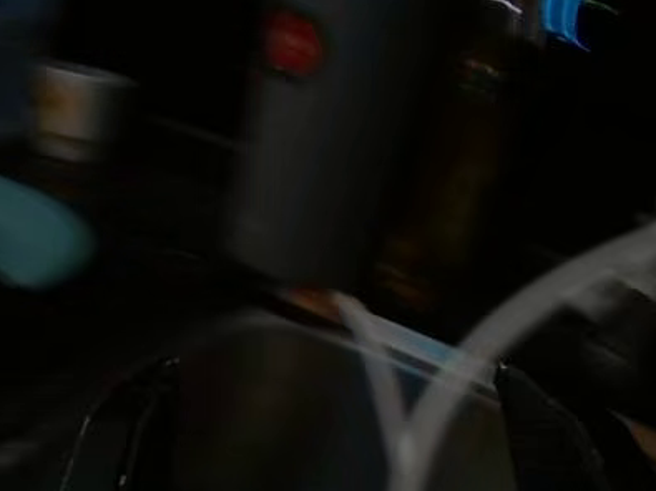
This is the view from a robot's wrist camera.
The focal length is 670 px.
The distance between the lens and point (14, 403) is 28.0 centimeters.
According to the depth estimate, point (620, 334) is 46.5 centimeters from the camera.
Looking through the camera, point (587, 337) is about 49.1 centimeters away.
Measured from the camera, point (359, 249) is 46.4 centimeters away.
